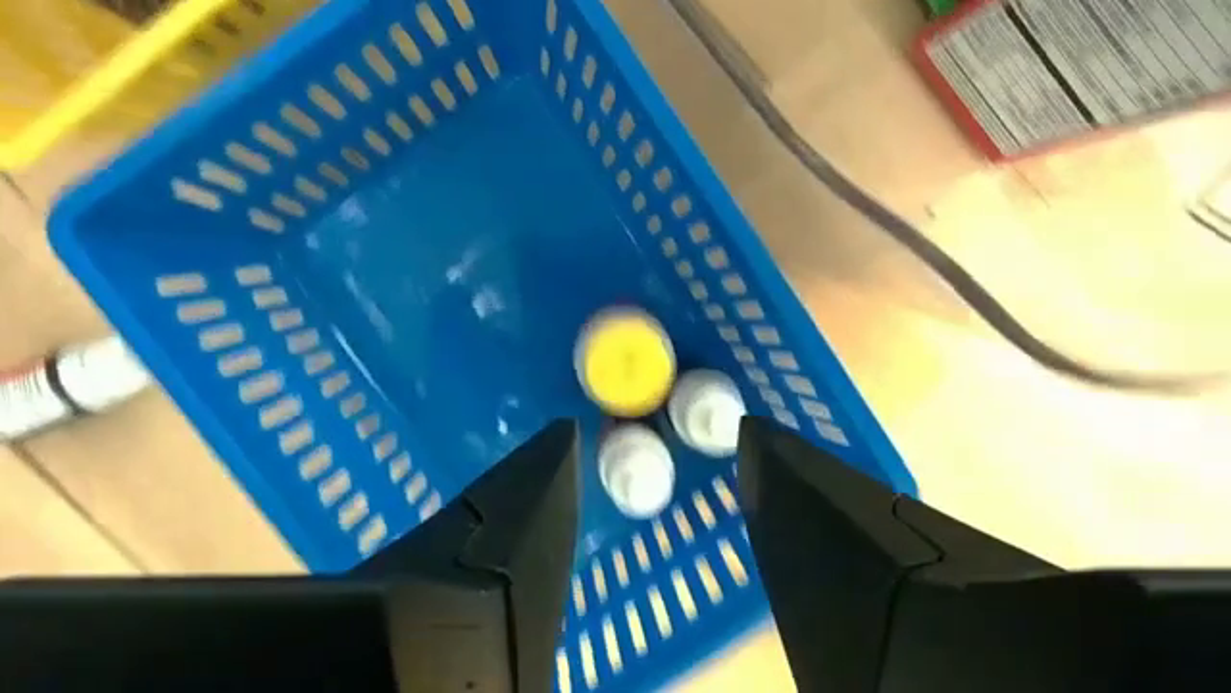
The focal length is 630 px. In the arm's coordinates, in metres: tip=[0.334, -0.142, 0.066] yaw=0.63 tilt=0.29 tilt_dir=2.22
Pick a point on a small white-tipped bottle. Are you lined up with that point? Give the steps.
Small white-tipped bottle: pixel (706, 410)
Spot straight below the gripper: (659, 412)
Gap right in the picture: about 0.011 m
Gap up in the picture: about 0.001 m
Picture right, in the arm's axes = (cos(yaw), sin(yaw)) = (cos(0.63), sin(0.63)) = (0.808, 0.589)
Picture up, in the arm's axes = (-sin(yaw), cos(yaw)) = (-0.589, 0.808)
Move = gap right * picture right + gap up * picture up = 0.011 * (0.808, 0.589) + 0.001 * (-0.589, 0.808) = (0.008, 0.007) m
New position = tip + move = (0.334, -0.142) + (0.008, 0.007) = (0.342, -0.135) m
Length of the move = sqrt(0.008^2 + 0.007^2) = 0.011 m
Lined up (within 0.02 m)? 0.011 < 0.02, so yes
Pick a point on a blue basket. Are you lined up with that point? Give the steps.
Blue basket: pixel (352, 249)
Spot straight below the gripper: (659, 412)
Gap right in the picture: about -0.084 m
Gap up in the picture: about 0.041 m
Picture right, in the arm's axes = (cos(yaw), sin(yaw)) = (cos(0.63), sin(0.63)) = (0.808, 0.589)
Picture up, in the arm's axes = (-sin(yaw), cos(yaw)) = (-0.589, 0.808)
Move = gap right * picture right + gap up * picture up = -0.084 * (0.808, 0.589) + 0.041 * (-0.589, 0.808) = (-0.092, -0.016) m
New position = tip + move = (0.334, -0.142) + (-0.092, -0.016) = (0.242, -0.158) m
Length of the move = sqrt((-0.092)^2 + (-0.016)^2) = 0.093 m
Lined up (within 0.02 m)? 0.093 >= 0.02, so no
